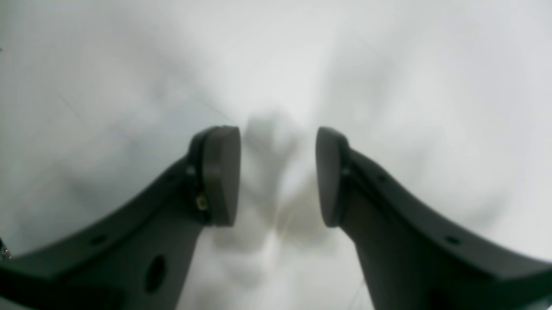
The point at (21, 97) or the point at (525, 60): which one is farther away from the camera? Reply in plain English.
The more distant is the point at (21, 97).
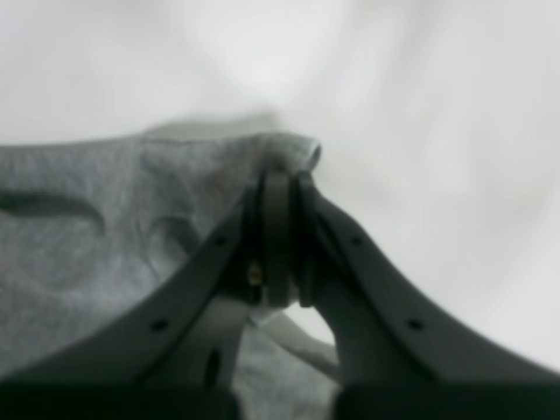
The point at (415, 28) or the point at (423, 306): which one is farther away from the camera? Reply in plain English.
The more distant is the point at (415, 28).
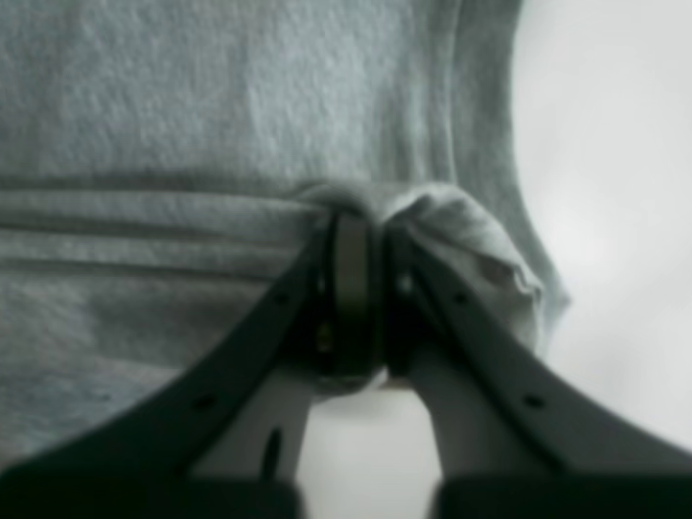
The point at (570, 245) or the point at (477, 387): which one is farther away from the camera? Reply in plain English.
The more distant is the point at (570, 245).
